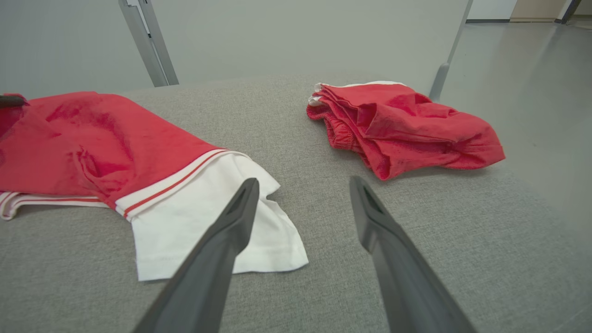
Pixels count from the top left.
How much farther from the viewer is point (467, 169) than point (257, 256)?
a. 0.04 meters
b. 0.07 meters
b
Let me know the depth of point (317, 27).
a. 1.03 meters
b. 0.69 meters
b
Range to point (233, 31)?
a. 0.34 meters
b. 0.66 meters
b
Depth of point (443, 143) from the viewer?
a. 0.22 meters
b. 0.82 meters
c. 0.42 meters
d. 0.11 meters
a
